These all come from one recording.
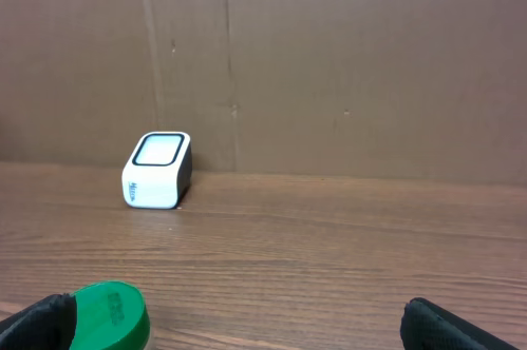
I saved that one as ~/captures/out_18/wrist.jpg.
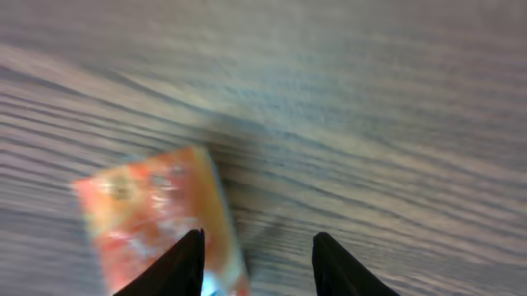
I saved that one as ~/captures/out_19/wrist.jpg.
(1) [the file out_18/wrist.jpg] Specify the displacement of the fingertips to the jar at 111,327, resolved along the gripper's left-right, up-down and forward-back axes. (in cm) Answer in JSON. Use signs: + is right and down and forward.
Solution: {"right_cm": -8.5, "down_cm": 10.4, "forward_cm": 9.2}
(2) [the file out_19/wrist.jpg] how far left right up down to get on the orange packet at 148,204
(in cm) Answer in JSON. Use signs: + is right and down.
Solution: {"right_cm": -4.3, "down_cm": -0.8}
